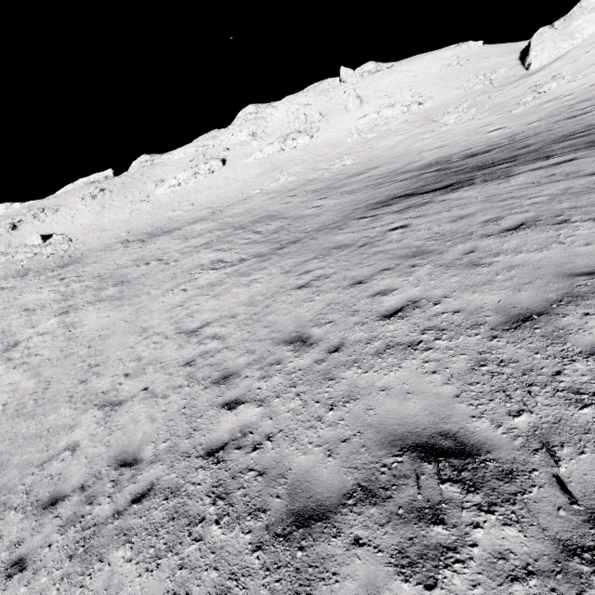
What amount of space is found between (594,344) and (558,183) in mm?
8072

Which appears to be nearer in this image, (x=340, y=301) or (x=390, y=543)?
(x=390, y=543)

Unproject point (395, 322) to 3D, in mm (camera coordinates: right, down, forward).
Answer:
(1947, 489, 5906)

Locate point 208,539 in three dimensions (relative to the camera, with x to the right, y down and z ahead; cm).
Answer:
(-110, 301, 369)

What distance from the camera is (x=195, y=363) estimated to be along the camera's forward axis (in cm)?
846

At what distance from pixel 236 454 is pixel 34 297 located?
30313 mm

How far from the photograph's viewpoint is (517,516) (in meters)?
2.61

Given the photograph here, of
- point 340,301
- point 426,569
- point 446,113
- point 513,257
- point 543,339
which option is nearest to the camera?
point 426,569

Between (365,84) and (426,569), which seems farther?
(365,84)

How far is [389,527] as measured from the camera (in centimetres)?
296

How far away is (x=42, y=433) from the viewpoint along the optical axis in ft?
30.3

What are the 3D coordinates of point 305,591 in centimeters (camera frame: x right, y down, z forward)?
(7, 277, 280)

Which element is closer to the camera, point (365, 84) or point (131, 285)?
point (131, 285)

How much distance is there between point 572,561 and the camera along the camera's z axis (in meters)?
2.24

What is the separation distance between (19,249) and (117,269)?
2767cm

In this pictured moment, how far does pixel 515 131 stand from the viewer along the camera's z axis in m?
23.5

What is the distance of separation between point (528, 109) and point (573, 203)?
29349mm

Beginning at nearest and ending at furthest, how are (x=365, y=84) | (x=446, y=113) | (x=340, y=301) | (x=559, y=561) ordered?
(x=559, y=561) → (x=340, y=301) → (x=446, y=113) → (x=365, y=84)

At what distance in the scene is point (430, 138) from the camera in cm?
3253

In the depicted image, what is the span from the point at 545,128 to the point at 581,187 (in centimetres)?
1784

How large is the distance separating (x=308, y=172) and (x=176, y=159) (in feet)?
119

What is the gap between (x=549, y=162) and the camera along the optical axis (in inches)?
461

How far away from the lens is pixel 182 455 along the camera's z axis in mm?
5367
